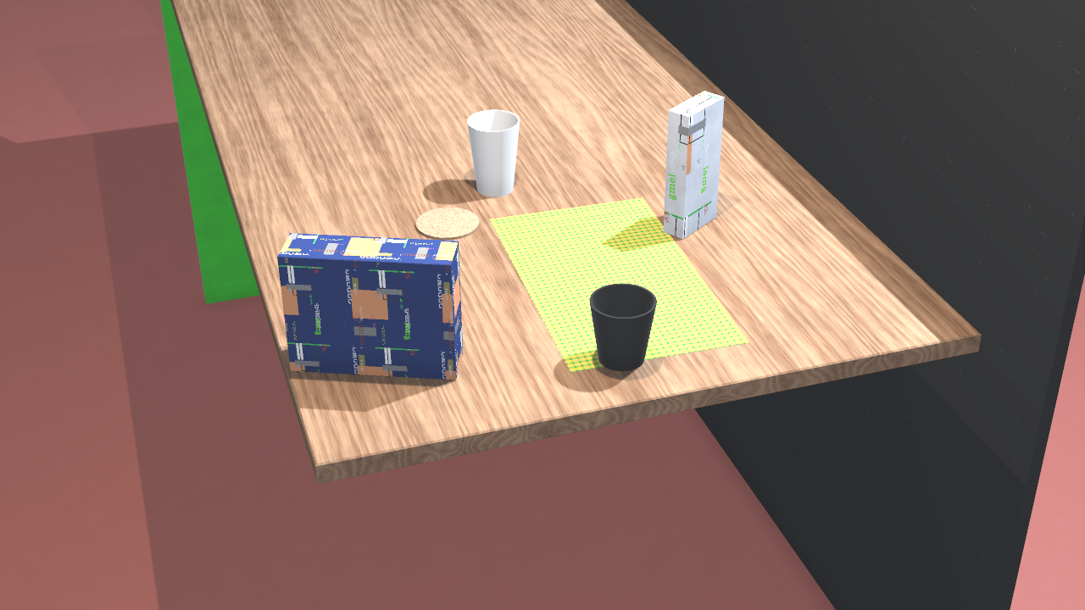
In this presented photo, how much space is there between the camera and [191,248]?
12.845 feet

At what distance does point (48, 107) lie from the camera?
4707 millimetres

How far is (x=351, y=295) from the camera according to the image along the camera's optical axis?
68.90 inches

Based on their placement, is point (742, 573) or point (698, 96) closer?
point (698, 96)

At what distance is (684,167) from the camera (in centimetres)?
203.9

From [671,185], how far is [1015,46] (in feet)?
1.63

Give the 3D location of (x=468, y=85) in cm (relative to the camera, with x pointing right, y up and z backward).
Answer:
(-13.1, 38.8, -257.4)

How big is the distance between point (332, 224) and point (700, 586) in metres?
1.11

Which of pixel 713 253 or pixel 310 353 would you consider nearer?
pixel 310 353

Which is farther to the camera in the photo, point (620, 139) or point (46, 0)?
point (46, 0)

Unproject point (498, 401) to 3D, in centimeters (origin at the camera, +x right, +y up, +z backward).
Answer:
(-5.3, -11.7, -176.3)

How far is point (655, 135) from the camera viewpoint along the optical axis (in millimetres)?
2398

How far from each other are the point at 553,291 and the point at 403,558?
106.4 centimetres

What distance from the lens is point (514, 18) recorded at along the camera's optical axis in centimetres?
285.5

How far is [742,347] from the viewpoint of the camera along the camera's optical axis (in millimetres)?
1859

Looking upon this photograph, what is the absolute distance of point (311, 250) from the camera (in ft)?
5.72

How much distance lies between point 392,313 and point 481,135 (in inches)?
18.94
